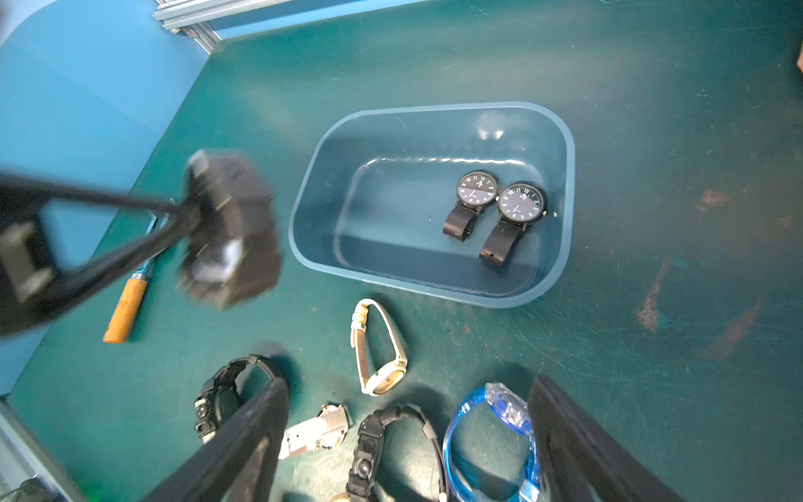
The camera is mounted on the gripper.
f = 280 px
[request] left or right: which way must the storage box located at [570, 173] shift to be centred horizontally in the frame?
[reply] left
[request] For a robot that picked up the storage box located at [570, 173], which way would it carry it to reach the cream-strapped watch, left or right in the frame?
[reply] left
[request] Starting from the cream-strapped watch, which way in the image do you go to reach the storage box located at [570, 173]: up or down?
[reply] up
